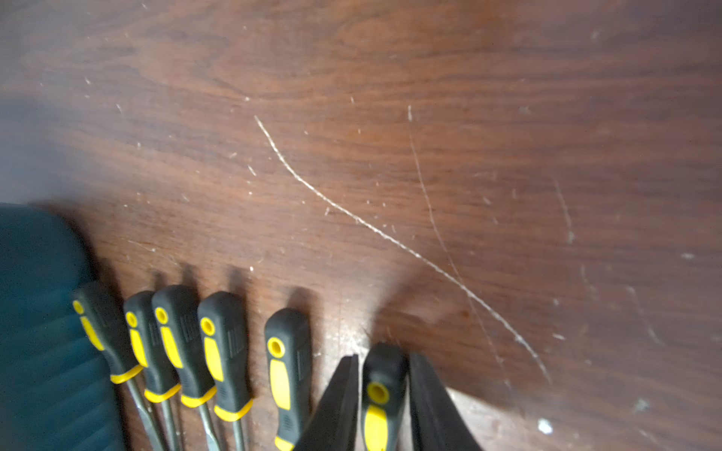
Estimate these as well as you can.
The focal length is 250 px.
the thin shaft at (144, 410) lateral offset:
0.157 meters to the left
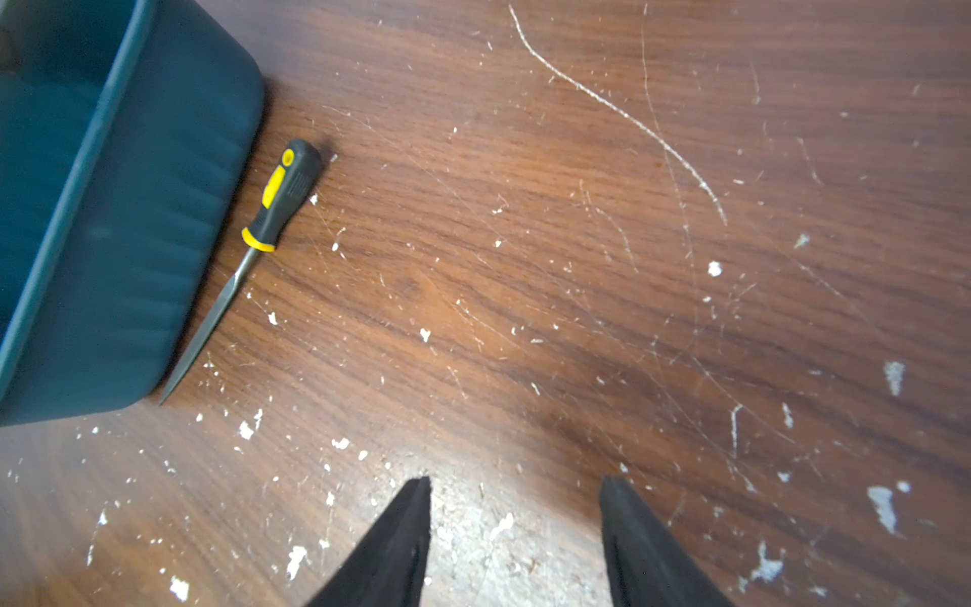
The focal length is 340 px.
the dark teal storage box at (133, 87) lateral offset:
0.176 meters to the left
